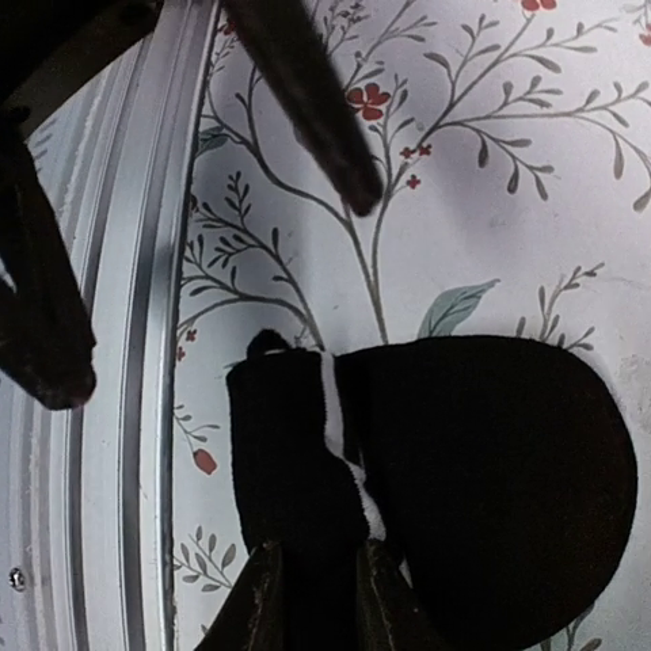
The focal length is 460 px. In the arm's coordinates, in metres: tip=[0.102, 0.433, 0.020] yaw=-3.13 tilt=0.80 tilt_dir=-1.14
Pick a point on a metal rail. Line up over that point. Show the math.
Metal rail: at (122, 406)
Where the gripper would land: (320, 558)
Offset right in the picture: about -0.076 m
Offset up in the picture: about 0.039 m
Picture right, in the arm's axes = (cos(yaw), sin(yaw)) = (cos(-3.13), sin(-3.13)) = (-1.000, -0.012)
Picture up, in the arm's axes = (-sin(yaw), cos(yaw)) = (0.012, -1.000)
Move = offset right * picture right + offset up * picture up = -0.076 * (-1.000, -0.012) + 0.039 * (0.012, -1.000) = (0.076, -0.038) m
Target = tip + move = (0.102, 0.433) + (0.076, -0.038) = (0.178, 0.395) m
Length of the move = sqrt(0.076^2 + (-0.038)^2) = 0.085 m
Lined up before moving (within 0.02 m)? 0.085 >= 0.02, so no
